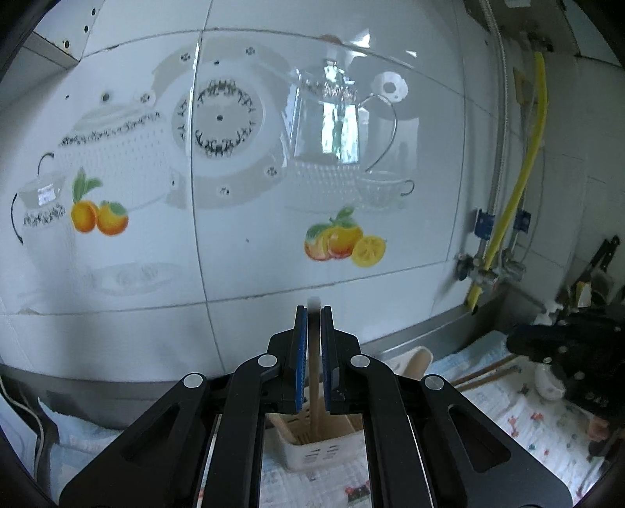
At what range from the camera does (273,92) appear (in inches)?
6.47

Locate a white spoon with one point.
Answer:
[549, 381]

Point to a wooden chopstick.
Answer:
(313, 375)

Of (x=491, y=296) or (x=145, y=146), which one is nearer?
(x=145, y=146)

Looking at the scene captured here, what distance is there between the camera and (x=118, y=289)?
168mm

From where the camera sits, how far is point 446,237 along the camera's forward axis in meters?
0.310

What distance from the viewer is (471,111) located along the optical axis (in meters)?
0.250

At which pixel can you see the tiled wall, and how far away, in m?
(242,242), 0.203 m

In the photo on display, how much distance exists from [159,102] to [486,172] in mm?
436

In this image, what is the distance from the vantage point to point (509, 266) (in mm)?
358

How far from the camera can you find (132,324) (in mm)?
184

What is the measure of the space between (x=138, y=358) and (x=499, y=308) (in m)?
0.730

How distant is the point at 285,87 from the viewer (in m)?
0.166

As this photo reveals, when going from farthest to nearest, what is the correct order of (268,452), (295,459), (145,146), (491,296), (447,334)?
(491,296), (447,334), (268,452), (295,459), (145,146)

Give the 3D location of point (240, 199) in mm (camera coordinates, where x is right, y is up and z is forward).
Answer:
(-62, 44, 189)

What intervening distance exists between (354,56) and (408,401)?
26.1 centimetres

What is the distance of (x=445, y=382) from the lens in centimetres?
6.2

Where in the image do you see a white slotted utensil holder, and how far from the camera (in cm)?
(324, 453), 18.5 cm

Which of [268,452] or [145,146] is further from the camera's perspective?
[268,452]

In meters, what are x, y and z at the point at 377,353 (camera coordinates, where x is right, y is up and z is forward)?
(0.089, -0.141, 0.311)

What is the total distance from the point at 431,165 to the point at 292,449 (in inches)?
13.12
